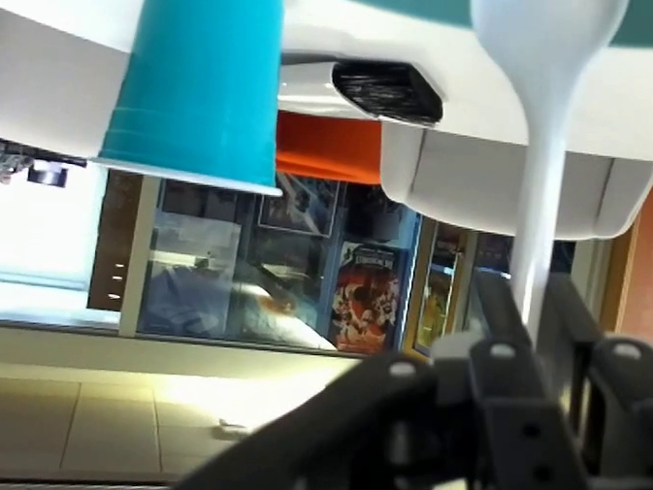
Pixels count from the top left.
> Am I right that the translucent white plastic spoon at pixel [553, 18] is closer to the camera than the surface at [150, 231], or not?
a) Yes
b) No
a)
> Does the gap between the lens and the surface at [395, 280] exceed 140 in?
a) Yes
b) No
a)
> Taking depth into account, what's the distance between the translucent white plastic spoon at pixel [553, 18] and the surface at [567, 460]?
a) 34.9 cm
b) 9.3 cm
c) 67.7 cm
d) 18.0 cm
b)
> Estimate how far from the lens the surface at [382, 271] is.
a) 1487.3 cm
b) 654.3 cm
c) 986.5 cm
b)
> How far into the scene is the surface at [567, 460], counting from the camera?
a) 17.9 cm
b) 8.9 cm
b)
